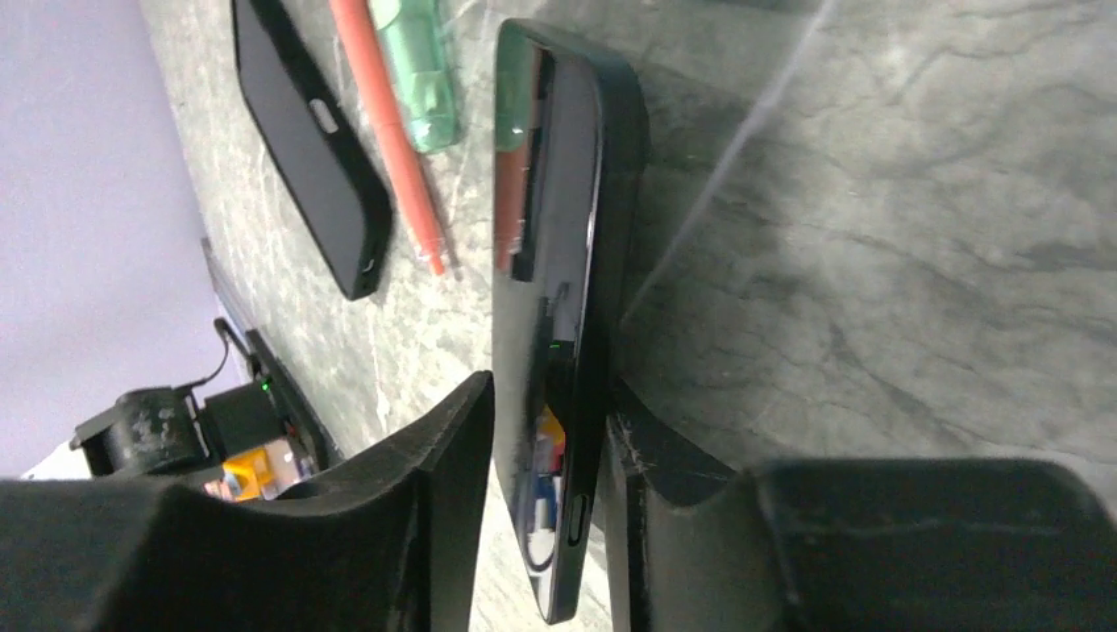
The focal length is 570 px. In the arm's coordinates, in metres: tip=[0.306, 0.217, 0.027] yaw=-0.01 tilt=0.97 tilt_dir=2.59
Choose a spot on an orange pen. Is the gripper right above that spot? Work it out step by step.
Orange pen: pixel (374, 98)
Spot straight below the gripper: (546, 385)
Offset right in the picture ≈ -0.098 m
Offset up in the picture ≈ 0.065 m
Picture right, in the arm's axes = (cos(yaw), sin(yaw)) = (cos(-0.01), sin(-0.01)) = (1.000, -0.010)
Picture up, in the arm's axes = (-sin(yaw), cos(yaw)) = (0.010, 1.000)
Move = offset right · picture right + offset up · picture up = -0.098 · (1.000, -0.010) + 0.065 · (0.010, 1.000) = (-0.097, 0.066) m
Target = tip + move = (0.306, 0.217) + (-0.097, 0.066) = (0.209, 0.283) m
Distance to move = √((-0.097)² + 0.066²) = 0.117 m
Lined up (within 0.02 m)? 0.117 ≥ 0.02, so no
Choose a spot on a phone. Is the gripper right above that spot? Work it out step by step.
Phone: pixel (572, 115)
Spot straight below the gripper: (546, 385)
Offset right in the picture ≈ 0.016 m
Offset up in the picture ≈ 0.068 m
Picture right, in the arm's axes = (cos(yaw), sin(yaw)) = (cos(-0.01), sin(-0.01)) = (1.000, -0.010)
Picture up, in the arm's axes = (-sin(yaw), cos(yaw)) = (0.010, 1.000)
Move = offset right · picture right + offset up · picture up = 0.016 · (1.000, -0.010) + 0.068 · (0.010, 1.000) = (0.017, 0.068) m
Target = tip + move = (0.306, 0.217) + (0.017, 0.068) = (0.323, 0.285) m
Distance to move = √(0.017² + 0.068²) = 0.070 m
Lined up (within 0.02 m)? 0.070 ≥ 0.02, so no
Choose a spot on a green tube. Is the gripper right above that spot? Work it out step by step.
Green tube: pixel (428, 71)
Spot straight below the gripper: (546, 385)
Offset right in the picture ≈ -0.059 m
Offset up in the picture ≈ 0.074 m
Picture right, in the arm's axes = (cos(yaw), sin(yaw)) = (cos(-0.01), sin(-0.01)) = (1.000, -0.010)
Picture up, in the arm's axes = (-sin(yaw), cos(yaw)) = (0.010, 1.000)
Move = offset right · picture right + offset up · picture up = -0.059 · (1.000, -0.010) + 0.074 · (0.010, 1.000) = (-0.058, 0.075) m
Target = tip + move = (0.306, 0.217) + (-0.058, 0.075) = (0.248, 0.292) m
Distance to move = √((-0.058)² + 0.075²) = 0.095 m
Lined up (within 0.02 m)? 0.095 ≥ 0.02, so no
